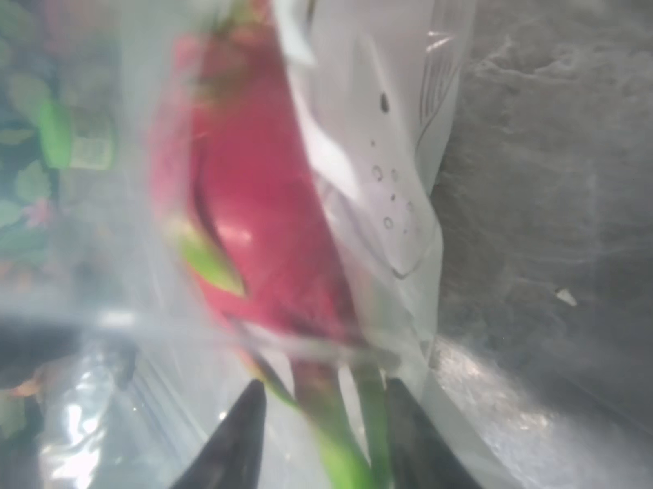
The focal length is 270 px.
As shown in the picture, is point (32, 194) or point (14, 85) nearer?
point (14, 85)

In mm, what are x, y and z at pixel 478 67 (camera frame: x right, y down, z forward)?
(59, -65, 109)

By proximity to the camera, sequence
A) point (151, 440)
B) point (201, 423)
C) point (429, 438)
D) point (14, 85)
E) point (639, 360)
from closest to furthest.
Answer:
point (429, 438) < point (639, 360) < point (201, 423) < point (151, 440) < point (14, 85)

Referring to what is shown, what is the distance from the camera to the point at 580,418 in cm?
10.3

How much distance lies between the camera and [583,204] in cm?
9.7

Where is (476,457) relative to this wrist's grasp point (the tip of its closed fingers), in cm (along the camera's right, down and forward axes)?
(6.7, 3.6, 2.6)

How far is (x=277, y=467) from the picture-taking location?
19.0cm

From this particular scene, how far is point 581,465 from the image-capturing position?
4.08 inches

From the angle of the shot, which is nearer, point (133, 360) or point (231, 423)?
point (231, 423)

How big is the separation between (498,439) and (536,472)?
0.014m

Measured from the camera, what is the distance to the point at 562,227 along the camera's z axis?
100mm

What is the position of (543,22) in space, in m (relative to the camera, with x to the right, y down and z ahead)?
(0.075, -0.072, 0.097)

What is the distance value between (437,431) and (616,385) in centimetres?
7.2

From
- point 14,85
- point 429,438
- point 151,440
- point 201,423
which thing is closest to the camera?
point 429,438

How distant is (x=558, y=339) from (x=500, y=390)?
29mm

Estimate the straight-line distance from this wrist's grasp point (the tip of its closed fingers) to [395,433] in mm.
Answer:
28

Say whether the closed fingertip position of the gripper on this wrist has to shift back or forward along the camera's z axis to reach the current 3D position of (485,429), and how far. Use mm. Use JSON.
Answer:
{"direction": "forward", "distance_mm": 24}

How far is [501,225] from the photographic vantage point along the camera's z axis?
0.361ft

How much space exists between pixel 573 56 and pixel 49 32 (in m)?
0.697

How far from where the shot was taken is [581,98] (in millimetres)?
94

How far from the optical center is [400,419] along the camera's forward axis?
7.8 centimetres

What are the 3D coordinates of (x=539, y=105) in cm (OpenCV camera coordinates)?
(7.6, -4.6, 10.0)

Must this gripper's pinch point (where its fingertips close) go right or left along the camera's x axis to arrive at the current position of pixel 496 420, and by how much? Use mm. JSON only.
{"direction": "right", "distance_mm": 73}

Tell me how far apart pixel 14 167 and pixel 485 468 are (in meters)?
0.750

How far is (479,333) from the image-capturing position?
117mm

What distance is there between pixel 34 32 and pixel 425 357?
2.324ft
